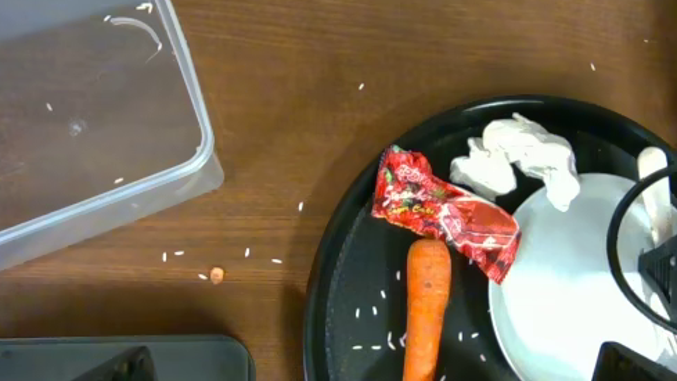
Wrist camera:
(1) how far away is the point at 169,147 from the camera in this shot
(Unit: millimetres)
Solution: ~350 mm.
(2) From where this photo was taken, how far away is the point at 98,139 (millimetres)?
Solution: ~349 mm.
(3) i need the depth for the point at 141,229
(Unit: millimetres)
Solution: ~337 mm.
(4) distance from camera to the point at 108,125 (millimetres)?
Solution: ~351 mm.
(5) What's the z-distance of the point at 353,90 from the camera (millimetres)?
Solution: ~368 mm.
